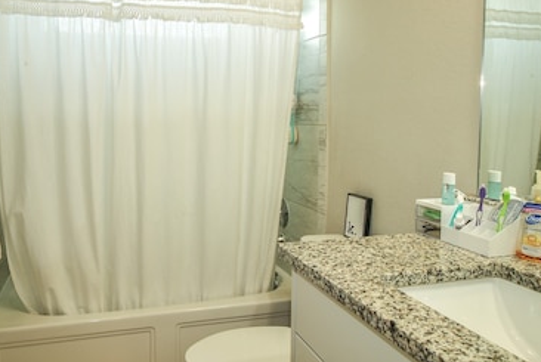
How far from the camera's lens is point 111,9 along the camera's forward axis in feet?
5.41

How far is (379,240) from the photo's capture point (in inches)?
48.7

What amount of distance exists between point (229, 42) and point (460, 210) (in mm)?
1219

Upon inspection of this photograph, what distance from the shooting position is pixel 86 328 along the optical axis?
1681mm

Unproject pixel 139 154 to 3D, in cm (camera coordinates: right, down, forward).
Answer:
(-62, -13, 179)

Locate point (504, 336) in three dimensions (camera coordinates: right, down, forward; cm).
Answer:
(49, 33, 97)

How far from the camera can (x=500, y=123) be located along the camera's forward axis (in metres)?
1.24

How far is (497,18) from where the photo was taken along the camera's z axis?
4.00ft

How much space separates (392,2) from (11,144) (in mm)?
1648

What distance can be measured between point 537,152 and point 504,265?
31 centimetres

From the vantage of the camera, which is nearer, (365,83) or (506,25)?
(506,25)

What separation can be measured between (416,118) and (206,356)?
113 centimetres

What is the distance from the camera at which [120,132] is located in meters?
1.72

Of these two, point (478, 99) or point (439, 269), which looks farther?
point (478, 99)

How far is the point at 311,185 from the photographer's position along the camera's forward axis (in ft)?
6.98

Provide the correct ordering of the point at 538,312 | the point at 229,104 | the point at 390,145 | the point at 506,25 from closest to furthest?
the point at 538,312 → the point at 506,25 → the point at 390,145 → the point at 229,104

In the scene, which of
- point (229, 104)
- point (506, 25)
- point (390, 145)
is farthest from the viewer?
point (229, 104)

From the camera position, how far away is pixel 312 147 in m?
2.09

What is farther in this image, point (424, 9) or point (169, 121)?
point (169, 121)

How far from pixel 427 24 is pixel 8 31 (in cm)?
163

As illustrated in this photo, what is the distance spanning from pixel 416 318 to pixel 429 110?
853 mm

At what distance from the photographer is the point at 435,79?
1391 mm

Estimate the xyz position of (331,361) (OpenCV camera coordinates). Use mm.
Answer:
(126, 399, 944)
